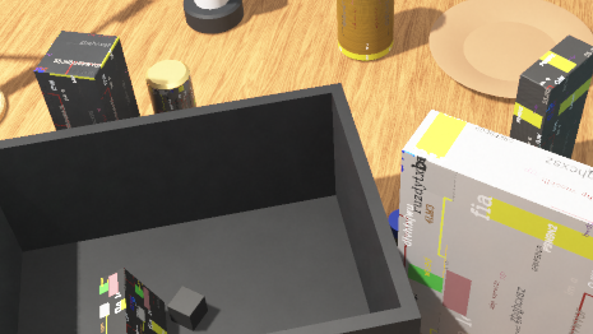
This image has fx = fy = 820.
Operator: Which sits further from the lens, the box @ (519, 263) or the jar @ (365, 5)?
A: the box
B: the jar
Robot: B
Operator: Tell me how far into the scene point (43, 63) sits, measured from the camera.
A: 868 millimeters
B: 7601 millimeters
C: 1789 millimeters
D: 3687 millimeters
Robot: A
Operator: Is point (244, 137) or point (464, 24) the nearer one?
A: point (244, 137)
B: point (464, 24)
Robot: A
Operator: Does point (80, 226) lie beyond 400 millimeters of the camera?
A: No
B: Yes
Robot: B
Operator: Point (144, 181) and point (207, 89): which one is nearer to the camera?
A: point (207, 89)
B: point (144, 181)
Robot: B
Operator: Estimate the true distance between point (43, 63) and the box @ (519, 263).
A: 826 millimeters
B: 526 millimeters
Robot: B
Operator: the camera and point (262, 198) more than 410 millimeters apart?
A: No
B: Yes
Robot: B
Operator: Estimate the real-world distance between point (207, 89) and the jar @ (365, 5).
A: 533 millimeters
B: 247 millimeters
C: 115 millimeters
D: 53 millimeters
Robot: B
